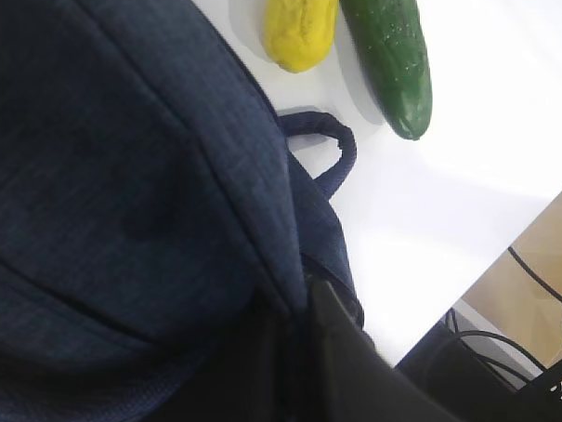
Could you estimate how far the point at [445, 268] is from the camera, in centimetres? 37.8 cm
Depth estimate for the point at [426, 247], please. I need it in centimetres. 36.8 cm
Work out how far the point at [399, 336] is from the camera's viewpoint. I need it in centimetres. 37.1 cm
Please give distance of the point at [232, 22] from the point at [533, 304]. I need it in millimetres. 1424 mm
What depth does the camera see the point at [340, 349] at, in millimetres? 85 mm
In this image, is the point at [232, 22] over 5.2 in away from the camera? yes
